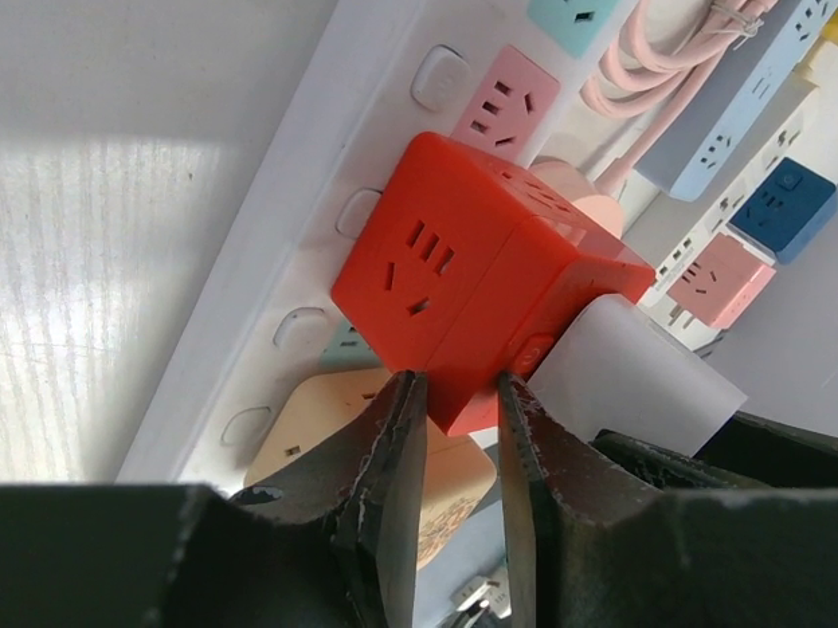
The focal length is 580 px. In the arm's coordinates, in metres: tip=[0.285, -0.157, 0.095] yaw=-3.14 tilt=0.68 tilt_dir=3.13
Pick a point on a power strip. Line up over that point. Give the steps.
Power strip: at (293, 239)
Where the gripper would land: (432, 349)
Error right in the picture ≈ -0.014 m
Error up in the picture ≈ 0.020 m
Picture right, in the arm's axes = (cos(yaw), sin(yaw)) = (cos(-3.14), sin(-3.14)) = (-1.000, -0.002)
Picture up, in the arm's axes = (-sin(yaw), cos(yaw)) = (0.002, -1.000)
Move = error right × picture right + error up × picture up = -0.014 × (-1.000, -0.002) + 0.020 × (0.002, -1.000) = (0.014, -0.020) m
Goal = tip + move = (0.285, -0.157) + (0.014, -0.020) = (0.299, -0.177) m
Length of the move = √(0.014² + (-0.020)²) = 0.024 m
Lined up to begin with (within 0.02 m)? 0.024 ≥ 0.02, so no
